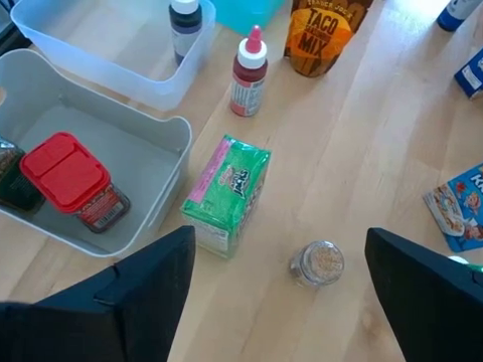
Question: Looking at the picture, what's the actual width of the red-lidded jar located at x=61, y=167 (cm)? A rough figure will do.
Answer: ~5 cm

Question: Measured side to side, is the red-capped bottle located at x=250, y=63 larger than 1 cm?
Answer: yes

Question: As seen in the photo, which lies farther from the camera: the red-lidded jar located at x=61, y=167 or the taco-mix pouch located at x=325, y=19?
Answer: the taco-mix pouch

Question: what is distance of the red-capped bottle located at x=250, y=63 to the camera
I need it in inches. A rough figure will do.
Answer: ~12 in

